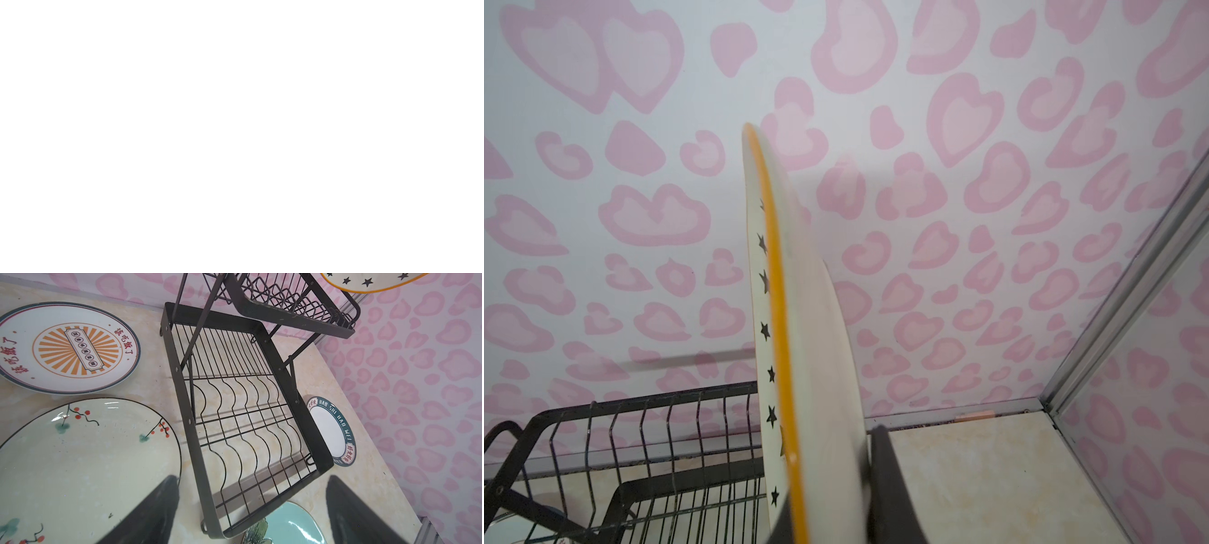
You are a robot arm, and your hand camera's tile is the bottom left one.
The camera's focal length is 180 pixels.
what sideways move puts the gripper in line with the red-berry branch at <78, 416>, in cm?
left 24.1 cm

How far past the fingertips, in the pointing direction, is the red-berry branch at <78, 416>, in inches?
5.9 in

